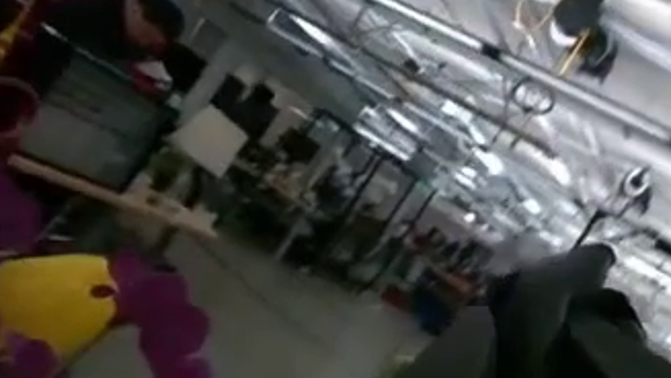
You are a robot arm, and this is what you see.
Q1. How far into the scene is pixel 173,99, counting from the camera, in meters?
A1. I'd say 2.655 m.

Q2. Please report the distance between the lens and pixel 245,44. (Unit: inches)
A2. Estimated at 219.8 in.

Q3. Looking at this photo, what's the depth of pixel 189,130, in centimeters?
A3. It's roughly 281.7 cm from the lens.

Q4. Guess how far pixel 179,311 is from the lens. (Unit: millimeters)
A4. Roughly 211 mm from the viewpoint.

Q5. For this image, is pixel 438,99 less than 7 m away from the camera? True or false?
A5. True.

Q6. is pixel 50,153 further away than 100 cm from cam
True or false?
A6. True.

